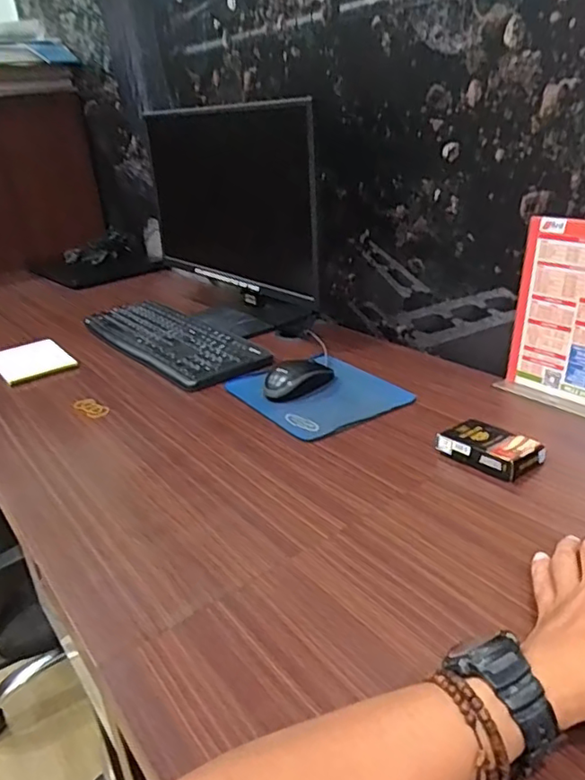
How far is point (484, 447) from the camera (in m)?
0.609
